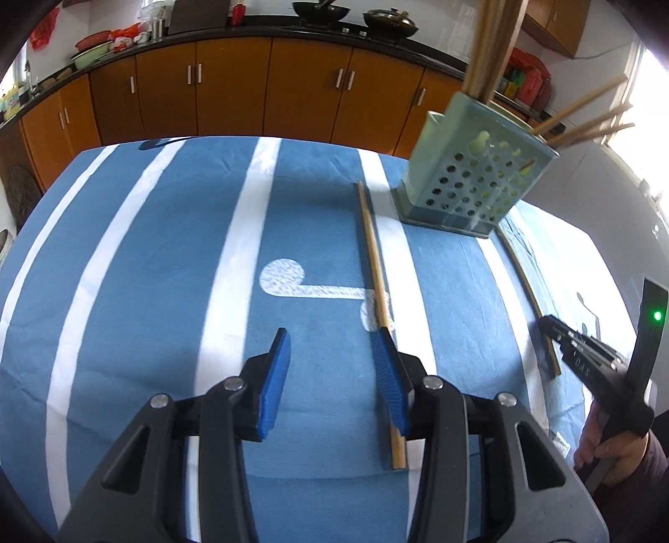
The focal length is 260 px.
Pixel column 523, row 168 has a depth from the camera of 7.3 in.
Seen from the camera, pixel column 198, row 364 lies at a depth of 5.4 in.
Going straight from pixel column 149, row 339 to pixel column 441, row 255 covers 10.2 in.
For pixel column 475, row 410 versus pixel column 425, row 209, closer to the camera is pixel column 475, row 410.
